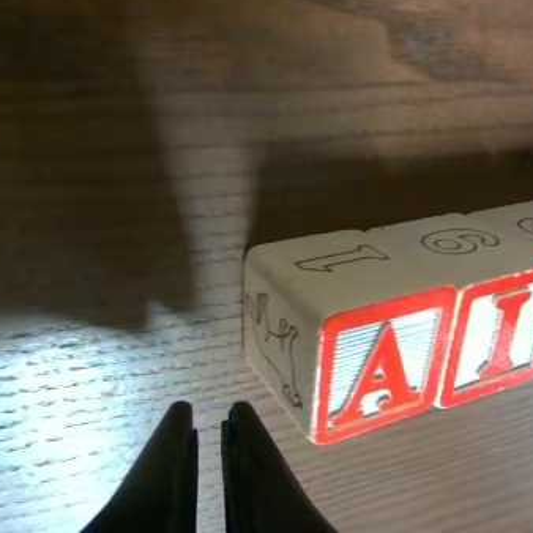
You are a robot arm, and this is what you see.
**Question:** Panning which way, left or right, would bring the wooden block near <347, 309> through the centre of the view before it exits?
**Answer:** Right.

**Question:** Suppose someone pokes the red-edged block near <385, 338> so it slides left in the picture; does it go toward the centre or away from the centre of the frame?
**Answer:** Toward the centre.

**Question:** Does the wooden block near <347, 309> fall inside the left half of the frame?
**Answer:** No.

